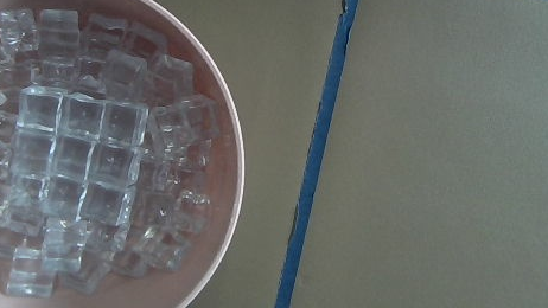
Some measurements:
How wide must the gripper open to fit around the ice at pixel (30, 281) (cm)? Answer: 2.5 cm
